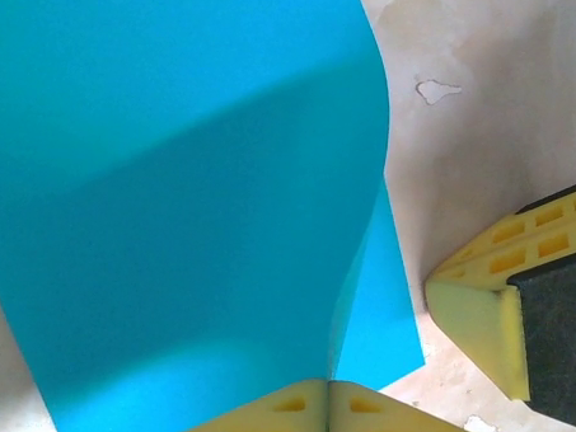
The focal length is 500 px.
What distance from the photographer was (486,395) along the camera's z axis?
0.167 metres

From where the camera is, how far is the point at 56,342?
4.39 inches

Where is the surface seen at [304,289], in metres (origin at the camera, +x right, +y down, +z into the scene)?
(0.005, 0.019, 0.133)

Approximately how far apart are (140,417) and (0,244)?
0.051 meters

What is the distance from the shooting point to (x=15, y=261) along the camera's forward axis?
0.350 feet

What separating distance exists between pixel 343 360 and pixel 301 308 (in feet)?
0.071

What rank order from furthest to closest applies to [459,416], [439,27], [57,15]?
1. [459,416]
2. [439,27]
3. [57,15]

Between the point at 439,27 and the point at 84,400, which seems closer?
the point at 84,400

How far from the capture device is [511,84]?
15.5 cm

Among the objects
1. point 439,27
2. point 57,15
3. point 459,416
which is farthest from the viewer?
point 459,416

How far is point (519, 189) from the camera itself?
16.2 cm

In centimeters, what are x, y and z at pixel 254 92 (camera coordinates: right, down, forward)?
(-0.8, -3.0, 12.3)

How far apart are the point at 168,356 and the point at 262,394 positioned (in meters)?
0.028

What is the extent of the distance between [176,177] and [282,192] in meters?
0.027

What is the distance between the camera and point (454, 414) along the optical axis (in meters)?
0.162

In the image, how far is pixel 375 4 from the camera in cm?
13.3

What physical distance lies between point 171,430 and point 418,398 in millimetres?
77

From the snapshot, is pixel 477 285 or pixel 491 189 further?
pixel 491 189

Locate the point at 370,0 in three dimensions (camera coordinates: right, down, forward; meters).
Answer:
(0.022, -0.057, 0.132)

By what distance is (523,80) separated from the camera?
157 mm

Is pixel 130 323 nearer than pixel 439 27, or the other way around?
pixel 130 323

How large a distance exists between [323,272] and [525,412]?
0.104 metres

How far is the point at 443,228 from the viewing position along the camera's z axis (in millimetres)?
151
